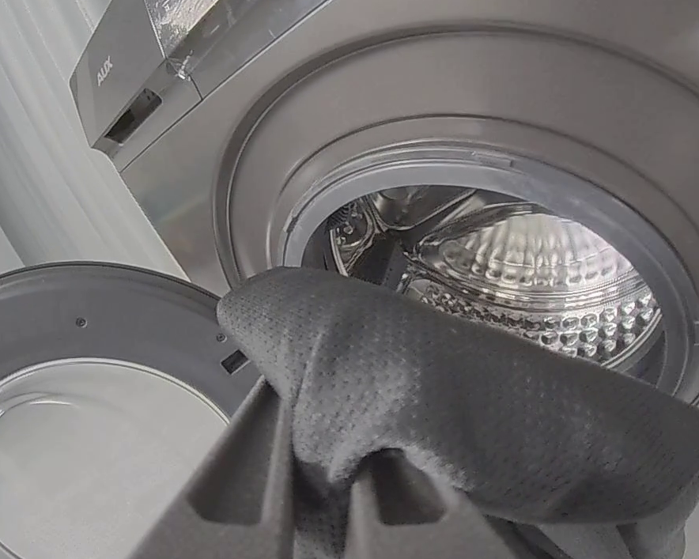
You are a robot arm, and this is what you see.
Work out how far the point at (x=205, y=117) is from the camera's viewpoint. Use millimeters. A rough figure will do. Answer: approx. 272mm
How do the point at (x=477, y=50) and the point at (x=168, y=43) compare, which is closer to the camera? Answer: the point at (x=477, y=50)
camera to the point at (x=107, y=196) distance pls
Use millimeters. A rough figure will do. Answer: approx. 1487mm
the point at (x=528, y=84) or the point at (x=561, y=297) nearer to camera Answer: the point at (x=528, y=84)
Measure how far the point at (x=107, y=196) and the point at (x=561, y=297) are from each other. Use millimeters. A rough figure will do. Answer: approx. 1617mm
